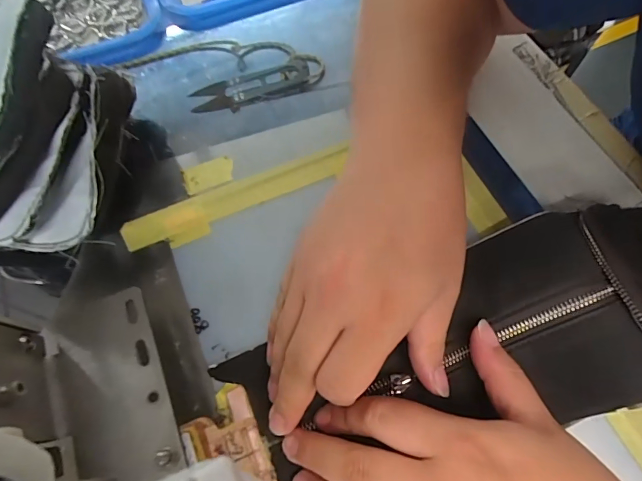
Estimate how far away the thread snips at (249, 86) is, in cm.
33.8
